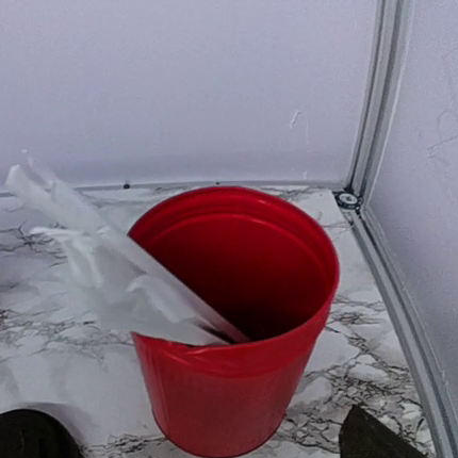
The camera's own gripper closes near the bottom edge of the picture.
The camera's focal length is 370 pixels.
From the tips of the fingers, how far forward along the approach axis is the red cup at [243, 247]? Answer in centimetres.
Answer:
14 cm from the fingertips.
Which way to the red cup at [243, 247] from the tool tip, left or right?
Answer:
Right, no doubt.
